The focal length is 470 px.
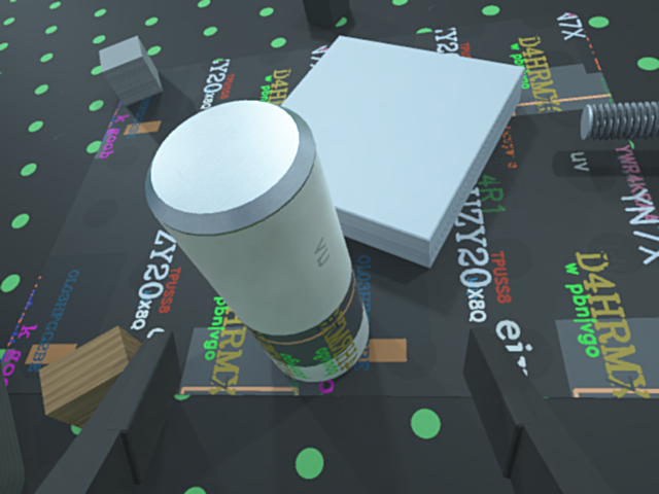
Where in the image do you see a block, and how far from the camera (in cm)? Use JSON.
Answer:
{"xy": [85, 376], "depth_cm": 21.6}

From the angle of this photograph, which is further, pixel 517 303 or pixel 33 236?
pixel 33 236

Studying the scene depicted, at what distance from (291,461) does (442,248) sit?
0.134 metres

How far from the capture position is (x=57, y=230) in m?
0.330

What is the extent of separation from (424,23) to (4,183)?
0.358m

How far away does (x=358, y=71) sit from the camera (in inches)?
12.53

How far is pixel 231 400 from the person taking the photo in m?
0.237

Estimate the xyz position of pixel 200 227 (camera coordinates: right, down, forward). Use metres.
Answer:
(-0.035, -0.005, 0.127)

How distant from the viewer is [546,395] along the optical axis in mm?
209

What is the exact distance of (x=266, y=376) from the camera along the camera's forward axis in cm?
24.0

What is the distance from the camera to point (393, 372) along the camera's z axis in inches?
8.99

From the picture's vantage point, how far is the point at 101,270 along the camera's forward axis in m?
0.301

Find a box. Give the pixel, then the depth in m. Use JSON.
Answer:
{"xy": [404, 137], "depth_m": 0.276}

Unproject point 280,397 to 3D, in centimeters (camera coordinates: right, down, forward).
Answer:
(-2.4, 7.4, 23.3)

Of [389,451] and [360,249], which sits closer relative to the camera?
[389,451]

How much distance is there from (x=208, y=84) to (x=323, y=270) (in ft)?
0.944

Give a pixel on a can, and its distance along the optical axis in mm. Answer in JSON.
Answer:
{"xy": [264, 232], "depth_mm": 130}

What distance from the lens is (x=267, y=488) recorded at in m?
0.211

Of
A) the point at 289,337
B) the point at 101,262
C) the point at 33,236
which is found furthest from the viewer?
the point at 33,236

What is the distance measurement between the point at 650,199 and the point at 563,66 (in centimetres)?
12.0
